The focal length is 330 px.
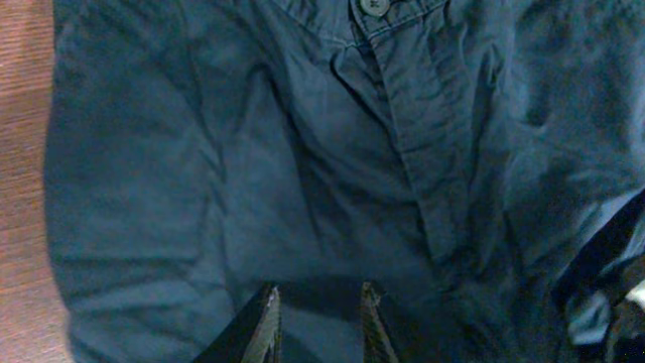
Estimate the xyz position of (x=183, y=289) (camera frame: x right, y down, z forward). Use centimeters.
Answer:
(-8.8, 6.8, 20.6)

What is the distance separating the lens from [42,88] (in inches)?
6.99

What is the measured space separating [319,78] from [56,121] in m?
0.154

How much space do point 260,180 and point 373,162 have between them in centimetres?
7.8

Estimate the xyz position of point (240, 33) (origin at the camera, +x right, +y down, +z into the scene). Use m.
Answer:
(-0.052, -0.092, 0.202)

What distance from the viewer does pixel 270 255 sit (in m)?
0.217

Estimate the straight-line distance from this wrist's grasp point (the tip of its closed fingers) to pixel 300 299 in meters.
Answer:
0.138

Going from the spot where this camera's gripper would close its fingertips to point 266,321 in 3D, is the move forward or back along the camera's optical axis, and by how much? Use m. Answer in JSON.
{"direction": "back", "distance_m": 0.022}

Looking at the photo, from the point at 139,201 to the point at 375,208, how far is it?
151 millimetres

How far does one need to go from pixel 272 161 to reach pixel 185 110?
0.061m

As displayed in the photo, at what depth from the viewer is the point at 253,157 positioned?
0.211 metres

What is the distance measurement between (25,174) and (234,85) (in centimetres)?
12.6

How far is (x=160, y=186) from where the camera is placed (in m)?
0.199

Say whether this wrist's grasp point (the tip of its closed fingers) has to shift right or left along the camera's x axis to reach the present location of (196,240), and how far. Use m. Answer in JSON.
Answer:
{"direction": "left", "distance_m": 0.080}

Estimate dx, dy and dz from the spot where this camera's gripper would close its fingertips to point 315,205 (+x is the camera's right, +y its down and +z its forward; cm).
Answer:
(-0.4, -1.8, 12.7)

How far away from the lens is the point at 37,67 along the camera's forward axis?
0.176 metres

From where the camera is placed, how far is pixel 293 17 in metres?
0.205

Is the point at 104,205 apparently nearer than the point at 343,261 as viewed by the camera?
Yes

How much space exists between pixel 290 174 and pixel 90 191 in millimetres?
118

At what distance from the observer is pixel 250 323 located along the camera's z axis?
6.8 cm

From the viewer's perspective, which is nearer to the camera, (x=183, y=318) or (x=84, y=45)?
(x=84, y=45)

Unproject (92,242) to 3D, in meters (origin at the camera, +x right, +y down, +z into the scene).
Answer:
(-0.136, 0.036, 0.191)

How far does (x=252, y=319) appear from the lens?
0.231ft

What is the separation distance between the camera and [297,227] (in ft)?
0.722

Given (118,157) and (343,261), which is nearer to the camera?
(118,157)
